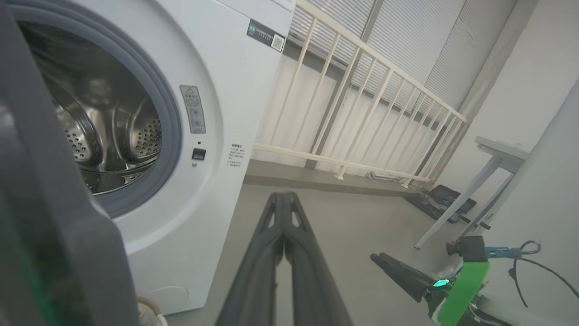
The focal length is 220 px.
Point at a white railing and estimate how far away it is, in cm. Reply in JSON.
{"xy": [417, 144], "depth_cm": 209.1}
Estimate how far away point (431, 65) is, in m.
1.80
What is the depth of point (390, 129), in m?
1.83
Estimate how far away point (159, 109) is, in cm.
35.1
